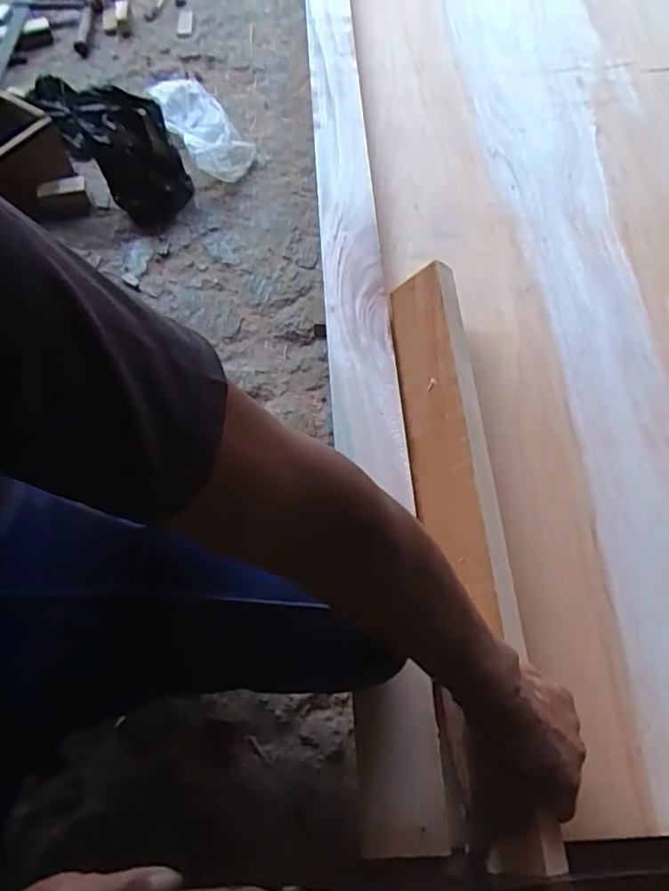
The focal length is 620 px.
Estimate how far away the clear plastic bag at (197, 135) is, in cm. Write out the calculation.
Edges: (162, 81), (243, 177)
Real size ~ 21.1 cm
Size in pixels = sqrt((243 - 162)**2 + (177 - 81)**2) = 126 px
Distance from the camera = focal length * real size / size in pixels = 620 * 21.1 / 126 = 103.8 cm
